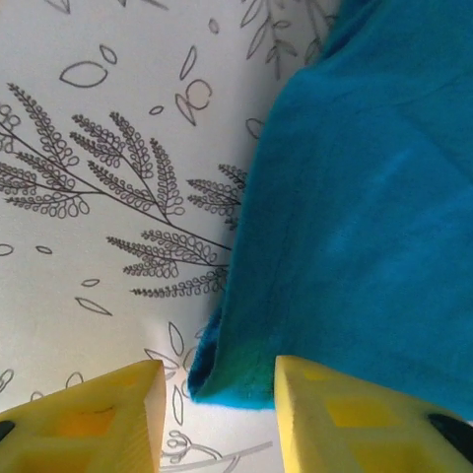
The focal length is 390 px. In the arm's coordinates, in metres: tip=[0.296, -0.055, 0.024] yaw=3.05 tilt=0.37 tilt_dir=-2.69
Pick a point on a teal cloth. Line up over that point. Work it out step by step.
Teal cloth: at (377, 270)
Going straight down, the gripper lands at: (214, 366)
Error right in the image ≈ 0.048 m
Error up in the image ≈ 0.020 m
Image right, in the arm's axes = (cos(yaw), sin(yaw)) = (cos(3.05), sin(3.05)) = (-0.996, 0.091)
Image up, in the arm's axes = (-sin(yaw), cos(yaw)) = (-0.091, -0.996)
Move = error right · image right + error up · image up = 0.048 · (-0.996, 0.091) + 0.020 · (-0.091, -0.996) = (-0.050, -0.016) m
Target = tip + move = (0.296, -0.055) + (-0.050, -0.016) = (0.246, -0.071) m
Distance to move = √((-0.050)² + (-0.016)²) = 0.052 m
Lined up before moving (within 0.02 m)? 0.052 ≥ 0.02, so no
